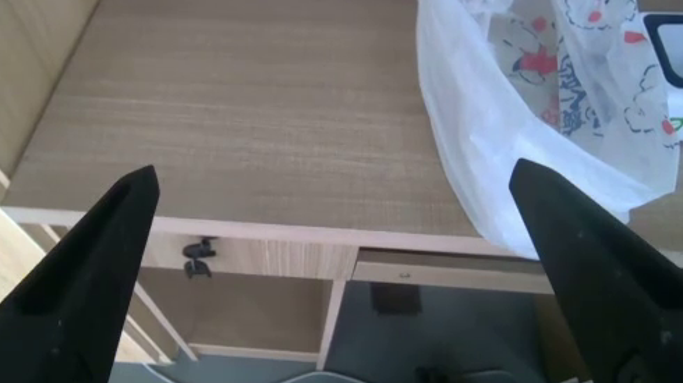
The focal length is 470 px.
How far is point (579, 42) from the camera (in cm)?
41.8
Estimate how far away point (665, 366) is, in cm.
7.4
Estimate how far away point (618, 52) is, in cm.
37.5
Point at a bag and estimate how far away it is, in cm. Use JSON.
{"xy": [542, 84], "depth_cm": 45.6}
